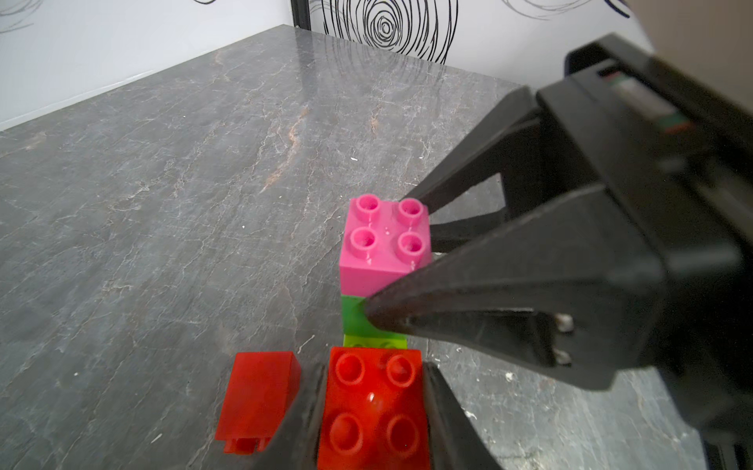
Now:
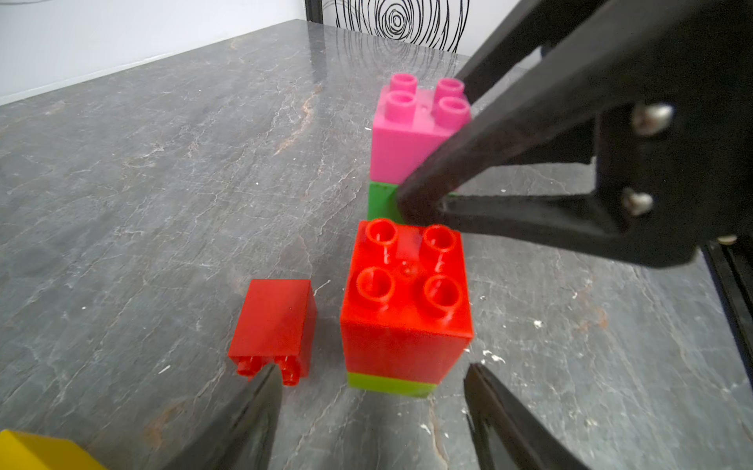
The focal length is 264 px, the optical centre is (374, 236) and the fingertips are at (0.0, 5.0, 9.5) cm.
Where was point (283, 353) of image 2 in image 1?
[267, 434]
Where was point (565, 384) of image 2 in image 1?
[531, 439]
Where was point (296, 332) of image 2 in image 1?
[279, 412]
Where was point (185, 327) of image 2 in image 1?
[175, 391]
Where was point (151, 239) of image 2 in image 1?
[139, 294]
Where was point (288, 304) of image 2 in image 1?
[271, 381]
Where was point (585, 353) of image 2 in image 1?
[551, 406]
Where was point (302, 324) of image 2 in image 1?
[285, 401]
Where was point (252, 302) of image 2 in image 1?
[237, 381]
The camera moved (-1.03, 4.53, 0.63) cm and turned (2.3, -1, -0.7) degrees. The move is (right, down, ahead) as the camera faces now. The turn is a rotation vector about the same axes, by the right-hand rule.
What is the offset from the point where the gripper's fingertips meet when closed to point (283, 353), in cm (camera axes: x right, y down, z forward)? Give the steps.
In image 1: (267, 434)
Lens distortion: small
With the camera's turn undone = (267, 434) rotated by (-2.3, 1, 0.7) degrees = (267, 448)
Shift in y = 448 - 353 = 95 px
Pixels from centre = 448 - 236 = 212 px
Depth = (focal length * move down - pixels from centre * move ahead) / shift = (264 * 4.53 - 212 * 0.63) / 95 = (1195.92 - 133.56) / 95 = 1062.36 / 95 = 11.2 cm
Right of the camera: about -3.9 cm
Down from the camera: about 4.7 cm
From the fingertips = (right, down, depth) - fingertips = (-3.9, 4.7, 11.2) - (0.0, 5.0, 9.5) = (-3.9, -0.3, 1.7) cm
Would the fingertips close on that exact spot? no
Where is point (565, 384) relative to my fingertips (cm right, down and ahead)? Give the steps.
In image 1: (531, 439)
Lens distortion: small
With the camera's turn undone = (531, 439) rotated by (-2.3, 1, 0.7) degrees = (540, 461)
Shift in y = 461 - 384 = 77 px
Pixels from centre = 461 - 236 = 225 px
Depth = (focal length * move down - pixels from centre * move ahead) / shift = (264 * 4.53 - 225 * 0.63) / 77 = (1195.92 - 141.75) / 77 = 1054.17 / 77 = 13.7 cm
Right of the camera: about 10.0 cm
Down from the camera: about 7.2 cm
From the fingertips = (right, down, depth) - fingertips = (10.0, 7.2, 13.7) - (0.0, 5.0, 9.5) = (10.0, 2.2, 4.2) cm
Would the fingertips close on that exact spot? no
